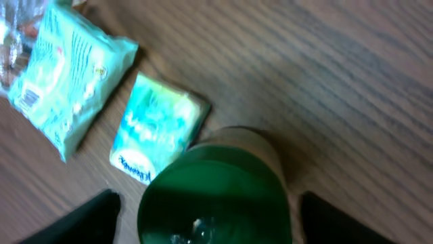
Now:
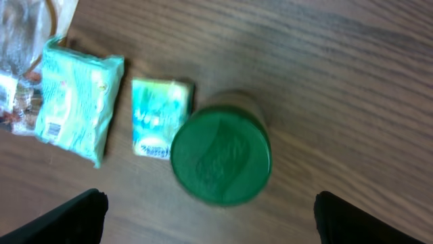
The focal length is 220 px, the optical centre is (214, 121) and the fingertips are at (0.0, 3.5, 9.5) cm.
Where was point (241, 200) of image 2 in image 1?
out of view
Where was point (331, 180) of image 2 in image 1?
out of view
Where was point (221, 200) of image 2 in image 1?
out of view
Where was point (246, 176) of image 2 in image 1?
out of view
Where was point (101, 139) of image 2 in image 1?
[77, 131]
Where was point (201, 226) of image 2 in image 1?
out of view
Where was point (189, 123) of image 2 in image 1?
[183, 164]
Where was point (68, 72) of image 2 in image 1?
[67, 39]
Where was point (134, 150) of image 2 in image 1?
[110, 159]
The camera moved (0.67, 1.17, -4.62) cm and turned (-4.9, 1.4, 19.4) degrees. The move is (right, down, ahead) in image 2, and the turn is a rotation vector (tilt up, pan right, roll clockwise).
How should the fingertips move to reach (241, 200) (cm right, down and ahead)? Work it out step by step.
In image 1: out of view, so can't triangulate
Estimated depth ~ 14.2 cm
Right of the camera = (x - centre x) * depth / focal length = (241 - 214) * 14.2 / 220 = 1.7 cm
Down from the camera = (y - centre y) * depth / focal length = (200 - 121) * 14.2 / 220 = 5.1 cm
Offset = (right, down, depth) - fingertips = (1.7, 5.1, 14.2) - (0.0, 3.5, 9.5) = (1.7, 1.6, 4.7) cm
Between the fingers? no
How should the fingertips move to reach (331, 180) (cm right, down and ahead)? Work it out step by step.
In image 1: out of view, so can't triangulate
Estimated depth ~ 21.7 cm
Right of the camera ~ 11.7 cm
Down from the camera ~ 5.9 cm
Offset = (right, down, depth) - fingertips = (11.7, 5.9, 21.7) - (0.0, 3.5, 9.5) = (11.7, 2.4, 12.2) cm
Between the fingers? no
